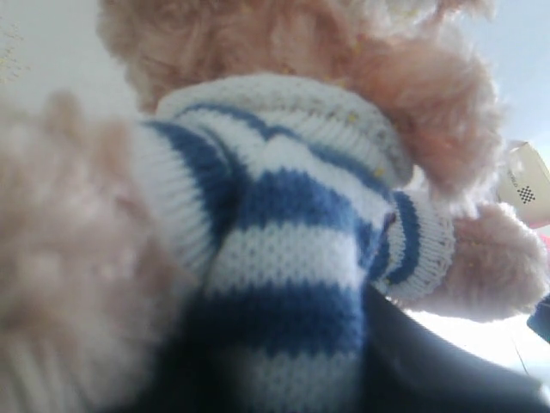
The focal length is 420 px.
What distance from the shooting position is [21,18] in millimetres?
336

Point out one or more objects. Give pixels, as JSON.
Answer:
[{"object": "shirt", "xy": [284, 198]}]

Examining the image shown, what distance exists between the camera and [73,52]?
1.179ft

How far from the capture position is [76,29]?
0.373m

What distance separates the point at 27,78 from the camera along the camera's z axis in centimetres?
31.5

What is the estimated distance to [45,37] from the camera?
344mm

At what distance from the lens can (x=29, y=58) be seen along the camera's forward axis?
32.4 cm

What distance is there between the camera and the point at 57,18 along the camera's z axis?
36.3 cm

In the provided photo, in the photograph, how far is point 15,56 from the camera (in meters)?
0.316
